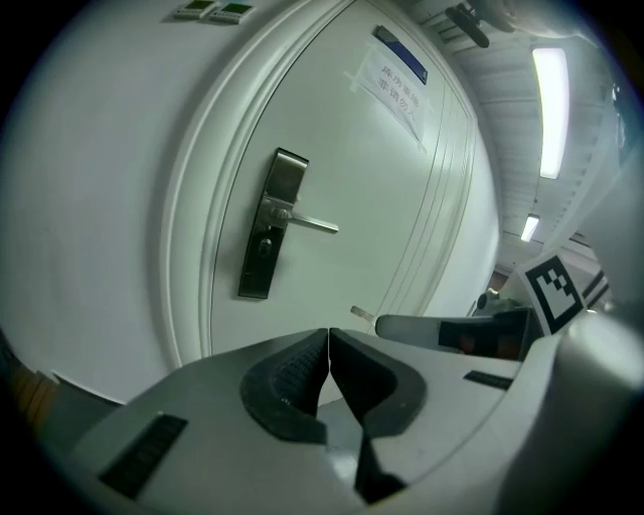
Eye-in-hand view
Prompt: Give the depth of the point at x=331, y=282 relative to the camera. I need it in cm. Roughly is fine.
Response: 42 cm.

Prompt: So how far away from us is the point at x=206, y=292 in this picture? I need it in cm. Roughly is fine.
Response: 28 cm.

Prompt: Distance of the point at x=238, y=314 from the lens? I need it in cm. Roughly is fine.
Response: 33 cm.

